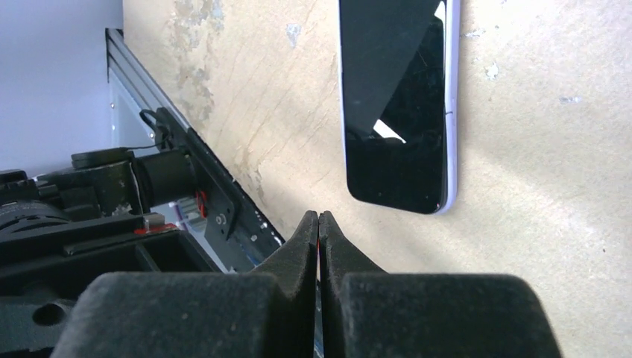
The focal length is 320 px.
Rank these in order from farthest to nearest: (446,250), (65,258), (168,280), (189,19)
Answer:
(189,19)
(446,250)
(65,258)
(168,280)

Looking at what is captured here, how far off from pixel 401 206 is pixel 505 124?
75 mm

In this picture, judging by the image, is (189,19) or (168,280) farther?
(189,19)

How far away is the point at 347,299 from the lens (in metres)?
0.036

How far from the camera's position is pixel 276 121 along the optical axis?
0.291 metres

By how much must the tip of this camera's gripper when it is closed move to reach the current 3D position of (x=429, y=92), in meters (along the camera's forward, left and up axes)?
(0.026, -0.060, 0.065)

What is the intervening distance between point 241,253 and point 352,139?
0.790ft

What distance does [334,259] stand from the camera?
8.7 cm

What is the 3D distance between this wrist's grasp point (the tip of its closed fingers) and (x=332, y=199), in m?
0.120

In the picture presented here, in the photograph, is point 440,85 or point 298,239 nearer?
point 298,239

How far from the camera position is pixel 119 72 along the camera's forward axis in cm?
52.9

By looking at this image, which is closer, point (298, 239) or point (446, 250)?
point (298, 239)

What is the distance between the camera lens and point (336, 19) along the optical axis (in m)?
0.219

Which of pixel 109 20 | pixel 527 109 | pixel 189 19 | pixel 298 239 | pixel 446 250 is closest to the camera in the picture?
pixel 298 239

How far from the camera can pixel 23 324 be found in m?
0.110

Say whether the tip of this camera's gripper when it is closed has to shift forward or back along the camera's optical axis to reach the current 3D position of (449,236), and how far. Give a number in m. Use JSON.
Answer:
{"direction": "forward", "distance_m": 0.056}

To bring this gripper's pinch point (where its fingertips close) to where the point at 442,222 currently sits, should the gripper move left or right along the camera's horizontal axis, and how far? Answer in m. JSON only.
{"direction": "right", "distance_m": 0.078}

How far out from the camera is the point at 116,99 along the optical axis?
0.571 m

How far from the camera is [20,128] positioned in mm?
520

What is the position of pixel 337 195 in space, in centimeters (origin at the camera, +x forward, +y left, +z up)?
(26.4, -1.3, -0.8)

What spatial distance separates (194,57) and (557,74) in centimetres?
34.1

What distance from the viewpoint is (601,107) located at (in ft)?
0.456

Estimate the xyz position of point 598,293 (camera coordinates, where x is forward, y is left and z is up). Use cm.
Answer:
(15.8, -13.7, -5.4)

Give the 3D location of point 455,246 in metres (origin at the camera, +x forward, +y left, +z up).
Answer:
(0.204, -0.085, -0.039)

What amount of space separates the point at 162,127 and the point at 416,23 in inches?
14.71

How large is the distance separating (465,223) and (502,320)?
178mm

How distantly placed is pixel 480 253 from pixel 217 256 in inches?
13.99
